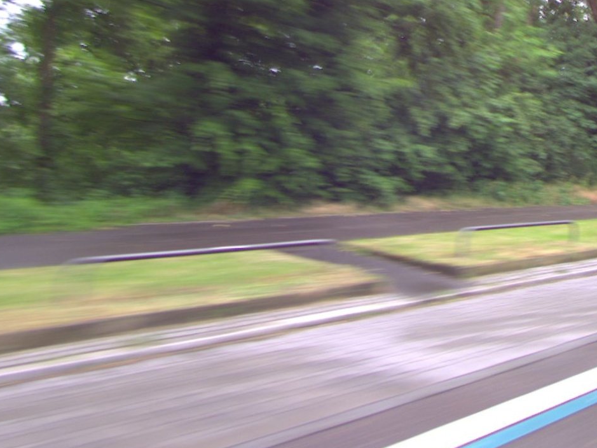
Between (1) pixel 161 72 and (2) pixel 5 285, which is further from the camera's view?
(1) pixel 161 72

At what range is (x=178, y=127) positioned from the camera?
14.5m

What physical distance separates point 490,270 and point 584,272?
67.4 inches

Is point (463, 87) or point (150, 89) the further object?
point (463, 87)

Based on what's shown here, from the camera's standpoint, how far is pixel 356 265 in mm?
7964

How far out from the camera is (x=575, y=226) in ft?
40.9

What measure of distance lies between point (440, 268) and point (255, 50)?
781cm

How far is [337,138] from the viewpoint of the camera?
15.9m

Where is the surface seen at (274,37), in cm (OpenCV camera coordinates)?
(-56, -421, 1468)

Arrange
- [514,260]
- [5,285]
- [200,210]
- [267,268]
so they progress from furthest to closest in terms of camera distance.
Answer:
[200,210] > [514,260] > [267,268] > [5,285]

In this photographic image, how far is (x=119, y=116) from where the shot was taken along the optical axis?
15.7 metres

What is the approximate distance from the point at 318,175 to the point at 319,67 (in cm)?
244

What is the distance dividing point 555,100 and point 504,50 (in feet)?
15.2

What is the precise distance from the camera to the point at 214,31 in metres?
13.7

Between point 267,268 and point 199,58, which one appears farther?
point 199,58

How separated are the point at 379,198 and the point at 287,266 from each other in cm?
822

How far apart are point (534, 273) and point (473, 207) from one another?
8469 mm

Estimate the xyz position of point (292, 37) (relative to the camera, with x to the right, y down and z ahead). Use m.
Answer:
(-0.13, -3.70, 12.84)

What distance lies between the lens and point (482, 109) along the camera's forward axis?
16167 mm

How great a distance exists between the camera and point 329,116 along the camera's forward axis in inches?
586

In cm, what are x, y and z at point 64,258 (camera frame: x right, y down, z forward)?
(-302, 41, 862)

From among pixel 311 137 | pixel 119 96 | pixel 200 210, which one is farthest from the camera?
pixel 311 137

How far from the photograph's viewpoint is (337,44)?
1472cm
